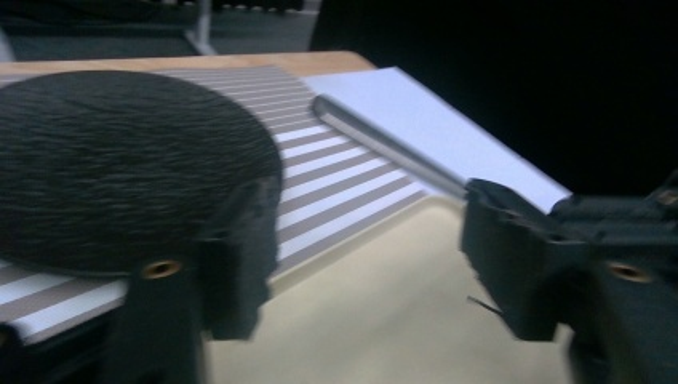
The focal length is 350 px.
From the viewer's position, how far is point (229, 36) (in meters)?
1.90

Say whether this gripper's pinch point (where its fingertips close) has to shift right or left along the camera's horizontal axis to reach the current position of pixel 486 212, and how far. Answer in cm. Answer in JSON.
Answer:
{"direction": "right", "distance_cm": 3.0}

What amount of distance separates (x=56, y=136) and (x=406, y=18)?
1016 millimetres

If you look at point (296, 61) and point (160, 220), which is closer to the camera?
point (160, 220)

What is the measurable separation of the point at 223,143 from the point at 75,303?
0.15 metres

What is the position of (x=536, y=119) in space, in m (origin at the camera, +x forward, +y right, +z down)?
(0.771, 0.440, -0.164)

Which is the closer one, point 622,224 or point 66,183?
point 622,224

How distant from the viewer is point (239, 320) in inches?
2.93

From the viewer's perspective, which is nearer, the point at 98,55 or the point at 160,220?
the point at 160,220

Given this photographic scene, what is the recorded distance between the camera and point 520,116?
797mm

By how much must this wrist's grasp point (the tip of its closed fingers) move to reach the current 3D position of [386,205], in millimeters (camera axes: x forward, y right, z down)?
(212, 34, 5)

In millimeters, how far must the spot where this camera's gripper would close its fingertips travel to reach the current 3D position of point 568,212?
66

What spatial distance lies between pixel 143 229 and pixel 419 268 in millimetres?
202

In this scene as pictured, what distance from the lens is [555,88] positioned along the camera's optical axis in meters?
0.72

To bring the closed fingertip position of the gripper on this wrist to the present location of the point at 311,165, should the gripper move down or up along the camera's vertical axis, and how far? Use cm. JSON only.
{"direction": "up", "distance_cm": 3.3}

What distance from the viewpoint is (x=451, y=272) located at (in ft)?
0.94

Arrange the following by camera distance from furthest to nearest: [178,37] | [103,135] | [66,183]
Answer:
[178,37] → [103,135] → [66,183]

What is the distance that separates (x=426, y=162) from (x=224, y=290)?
1.180 ft

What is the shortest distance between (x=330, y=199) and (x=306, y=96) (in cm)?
17.2

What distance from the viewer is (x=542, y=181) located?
466 millimetres

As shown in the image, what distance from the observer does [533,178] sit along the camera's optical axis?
46.3cm

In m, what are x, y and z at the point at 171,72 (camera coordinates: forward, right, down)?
(0.374, -0.181, -0.130)

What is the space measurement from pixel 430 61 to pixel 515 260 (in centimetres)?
101.1

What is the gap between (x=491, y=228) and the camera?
9.0cm

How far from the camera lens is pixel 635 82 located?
2.033ft

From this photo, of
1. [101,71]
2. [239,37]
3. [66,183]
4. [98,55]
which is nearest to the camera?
[66,183]

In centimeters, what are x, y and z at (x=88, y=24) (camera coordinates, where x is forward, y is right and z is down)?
(153.4, -111.6, -74.7)
